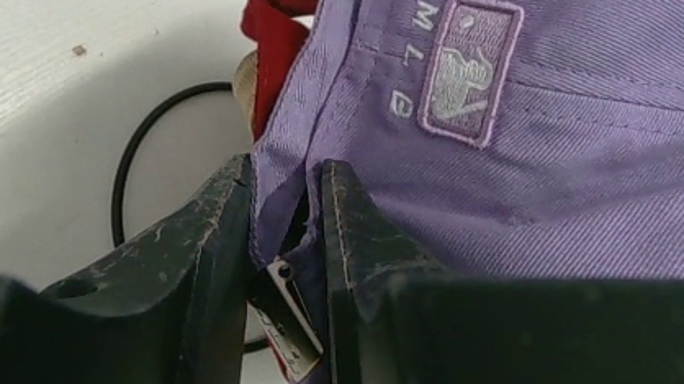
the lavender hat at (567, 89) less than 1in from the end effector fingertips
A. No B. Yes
A
